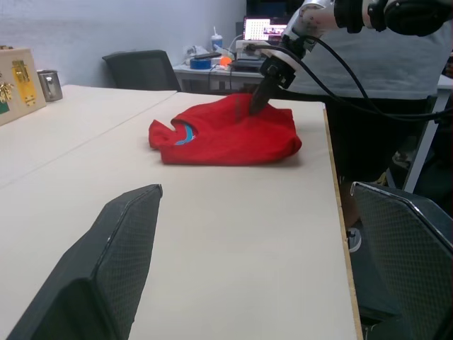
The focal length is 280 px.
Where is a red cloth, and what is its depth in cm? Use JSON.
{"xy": [231, 137], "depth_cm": 45.0}
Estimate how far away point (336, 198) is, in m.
0.315
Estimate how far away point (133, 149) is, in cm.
43.9
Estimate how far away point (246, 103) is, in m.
0.492
